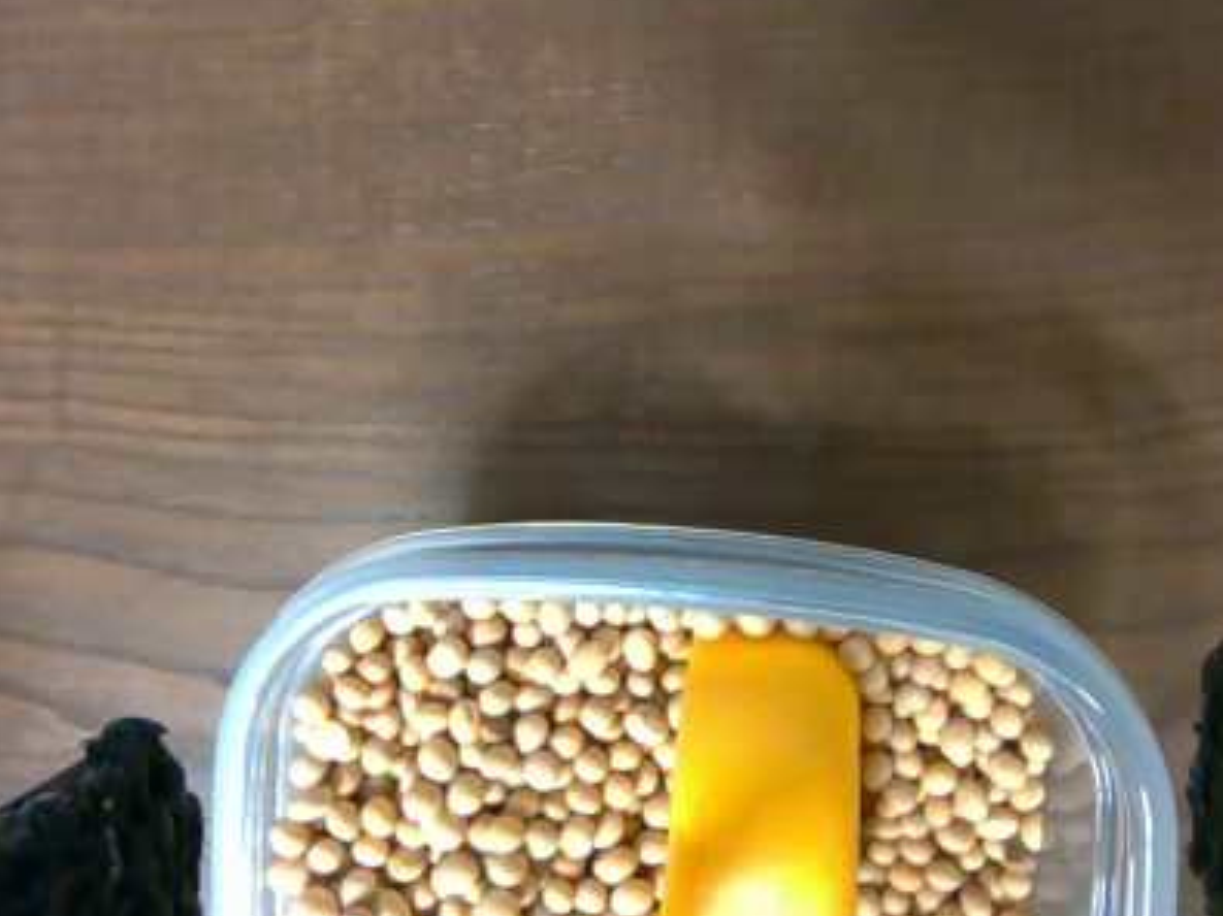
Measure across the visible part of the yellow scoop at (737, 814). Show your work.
Actual size ≈ 3.2 cm
Endpoints: (672, 807), (856, 829)
Size in pixels = sqrt((856 - 672)^2 + (829 - 807)^2) = 185 px
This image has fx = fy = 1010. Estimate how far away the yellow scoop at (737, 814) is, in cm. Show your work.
Distance from the camera = focal length * actual size / size in pixels = 1010 * 3.2 / 185 = 17.5 cm
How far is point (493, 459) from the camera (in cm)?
23.7
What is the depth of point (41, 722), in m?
0.256
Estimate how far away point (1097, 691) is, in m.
0.155
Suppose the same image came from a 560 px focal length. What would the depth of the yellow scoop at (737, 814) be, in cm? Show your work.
Distance from the camera = focal length * actual size / size in pixels = 560 * 3.2 / 185 = 9.7 cm
